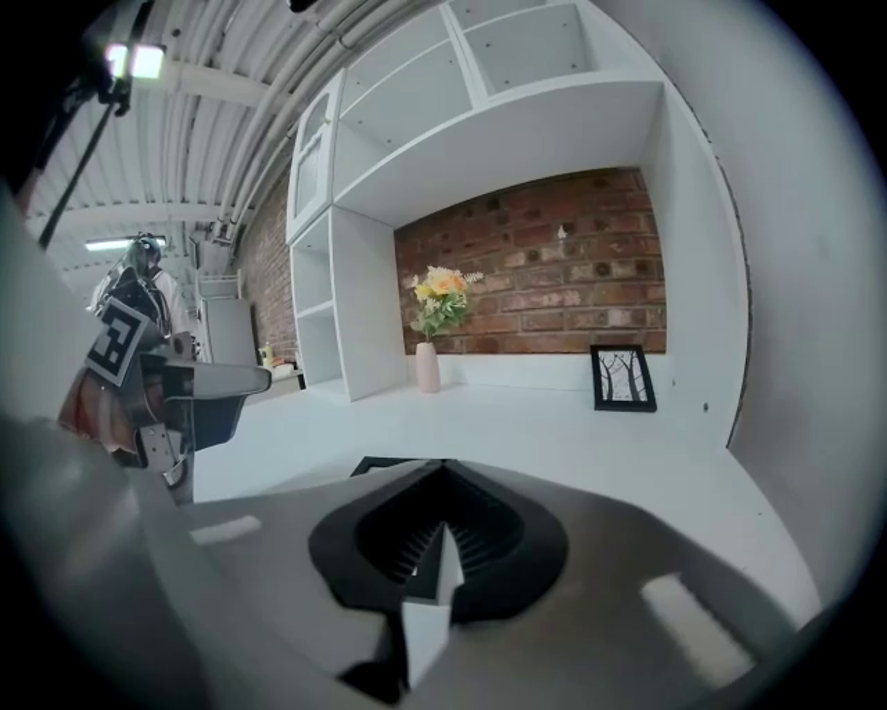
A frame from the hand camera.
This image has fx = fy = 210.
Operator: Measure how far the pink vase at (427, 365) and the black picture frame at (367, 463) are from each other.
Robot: About 29.7 cm.
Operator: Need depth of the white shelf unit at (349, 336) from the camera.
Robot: Its depth is about 49.0 cm.
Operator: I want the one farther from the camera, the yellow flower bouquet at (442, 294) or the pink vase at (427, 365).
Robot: The pink vase, I'd say.
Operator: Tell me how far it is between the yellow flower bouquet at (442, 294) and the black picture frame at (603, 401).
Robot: It comes to 36.4 cm.
